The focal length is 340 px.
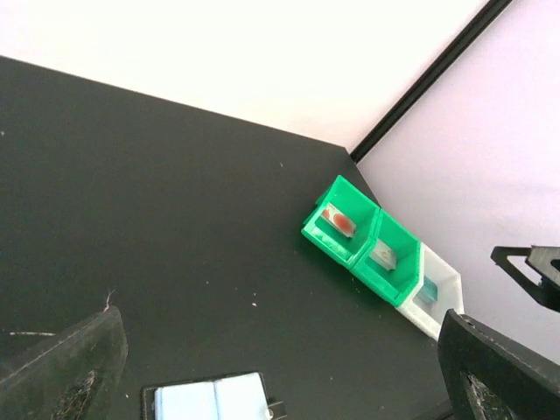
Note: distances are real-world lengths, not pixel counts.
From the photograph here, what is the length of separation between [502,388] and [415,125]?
986mm

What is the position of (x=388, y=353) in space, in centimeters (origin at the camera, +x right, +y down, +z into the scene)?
(18.8, 24.8, 60.1)

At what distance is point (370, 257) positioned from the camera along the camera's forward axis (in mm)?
752

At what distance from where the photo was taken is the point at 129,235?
0.481 m

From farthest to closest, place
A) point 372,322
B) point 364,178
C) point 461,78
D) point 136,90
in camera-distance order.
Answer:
point 364,178 > point 461,78 > point 136,90 > point 372,322

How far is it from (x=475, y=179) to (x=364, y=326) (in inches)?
18.48

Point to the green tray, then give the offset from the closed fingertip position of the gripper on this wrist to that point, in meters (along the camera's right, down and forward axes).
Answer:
(343, 194), offset (0.138, -0.073, 0.671)

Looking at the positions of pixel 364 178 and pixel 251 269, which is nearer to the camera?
pixel 251 269

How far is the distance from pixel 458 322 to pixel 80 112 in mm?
651

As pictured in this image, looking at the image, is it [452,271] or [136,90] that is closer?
[136,90]

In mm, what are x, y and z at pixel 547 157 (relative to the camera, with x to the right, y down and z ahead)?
(554, -114, 707)

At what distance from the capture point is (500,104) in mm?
784

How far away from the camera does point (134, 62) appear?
0.650 m

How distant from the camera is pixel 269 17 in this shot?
66.5cm

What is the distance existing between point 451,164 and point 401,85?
0.845ft

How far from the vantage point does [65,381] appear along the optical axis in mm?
71

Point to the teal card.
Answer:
(426, 293)

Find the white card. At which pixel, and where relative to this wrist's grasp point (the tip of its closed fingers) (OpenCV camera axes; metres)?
[338,220], offset (0.126, -0.017, 0.668)

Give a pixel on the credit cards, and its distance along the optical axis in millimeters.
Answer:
(382, 255), 763 millimeters

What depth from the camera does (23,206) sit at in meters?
0.428

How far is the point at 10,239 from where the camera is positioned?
1.301 feet
